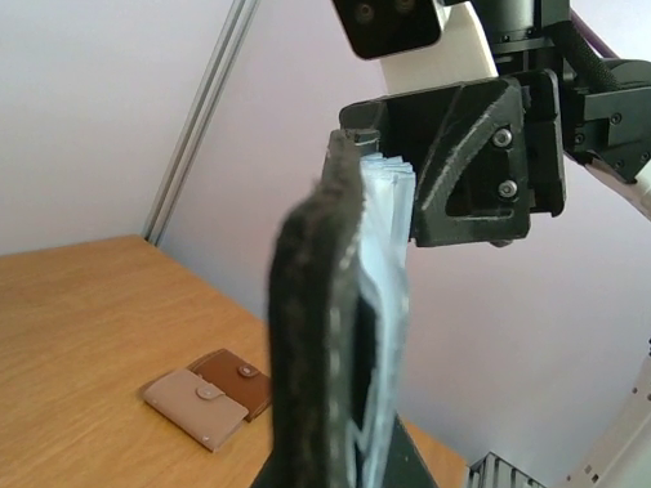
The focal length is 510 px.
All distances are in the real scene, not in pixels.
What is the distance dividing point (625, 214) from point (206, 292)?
0.67m

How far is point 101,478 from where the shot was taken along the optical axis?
477mm

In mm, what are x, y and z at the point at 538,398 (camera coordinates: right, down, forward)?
(337, 245, 785)

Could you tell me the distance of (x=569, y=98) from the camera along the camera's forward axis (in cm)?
28.1

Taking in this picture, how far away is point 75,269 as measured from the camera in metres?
0.76

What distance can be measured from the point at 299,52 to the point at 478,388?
628 mm

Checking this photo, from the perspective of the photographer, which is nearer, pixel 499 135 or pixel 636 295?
pixel 499 135

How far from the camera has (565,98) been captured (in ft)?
0.93

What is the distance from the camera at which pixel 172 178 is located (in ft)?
3.08

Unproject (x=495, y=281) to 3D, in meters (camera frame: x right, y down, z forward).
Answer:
(0.266, 0.058, 0.780)

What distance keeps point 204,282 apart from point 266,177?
0.713 ft

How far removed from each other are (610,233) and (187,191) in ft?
2.35

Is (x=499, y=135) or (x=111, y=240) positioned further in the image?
(x=111, y=240)

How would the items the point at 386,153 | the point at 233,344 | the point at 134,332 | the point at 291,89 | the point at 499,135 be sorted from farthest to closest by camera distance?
1. the point at 291,89
2. the point at 233,344
3. the point at 134,332
4. the point at 386,153
5. the point at 499,135

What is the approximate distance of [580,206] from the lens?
28.45 inches

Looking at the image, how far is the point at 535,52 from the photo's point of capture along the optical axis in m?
0.28

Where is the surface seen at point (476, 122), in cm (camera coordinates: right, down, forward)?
(5.5, -4.4, 18.0)

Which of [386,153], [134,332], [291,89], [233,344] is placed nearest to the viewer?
[386,153]

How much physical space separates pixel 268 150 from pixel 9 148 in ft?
1.27

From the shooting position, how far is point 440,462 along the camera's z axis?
2.429ft

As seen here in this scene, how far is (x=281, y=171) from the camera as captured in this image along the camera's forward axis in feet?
2.89

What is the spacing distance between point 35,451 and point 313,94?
628 mm
